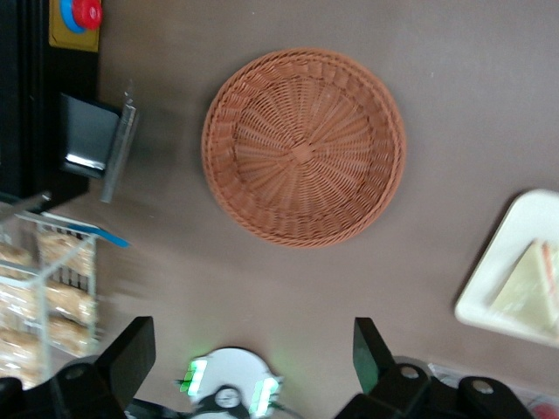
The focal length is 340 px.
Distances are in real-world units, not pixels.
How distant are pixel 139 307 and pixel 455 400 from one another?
727 millimetres

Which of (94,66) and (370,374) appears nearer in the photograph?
(370,374)

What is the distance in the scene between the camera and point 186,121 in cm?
54.6

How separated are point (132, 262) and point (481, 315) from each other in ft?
2.213

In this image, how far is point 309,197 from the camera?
55.5cm

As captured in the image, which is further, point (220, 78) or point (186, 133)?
point (186, 133)

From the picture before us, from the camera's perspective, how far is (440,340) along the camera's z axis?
66.0 centimetres

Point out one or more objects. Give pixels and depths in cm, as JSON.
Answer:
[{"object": "basket", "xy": [302, 145], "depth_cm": 52.0}, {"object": "sandwich", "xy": [530, 285], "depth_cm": 58.8}, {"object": "tray", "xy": [494, 293], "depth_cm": 60.2}]

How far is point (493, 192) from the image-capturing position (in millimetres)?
534

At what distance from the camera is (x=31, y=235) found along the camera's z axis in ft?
2.177

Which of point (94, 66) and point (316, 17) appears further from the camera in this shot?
point (94, 66)

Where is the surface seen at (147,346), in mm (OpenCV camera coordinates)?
(-57, 56, 142)

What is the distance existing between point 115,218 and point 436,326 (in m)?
0.645

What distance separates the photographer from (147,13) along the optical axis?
48.9 cm

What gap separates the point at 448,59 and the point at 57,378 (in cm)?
54.3

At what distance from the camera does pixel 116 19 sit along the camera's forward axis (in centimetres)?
49.7

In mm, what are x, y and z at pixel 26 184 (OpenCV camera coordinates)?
(-349, -40, 461)

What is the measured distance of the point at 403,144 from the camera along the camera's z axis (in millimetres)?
463
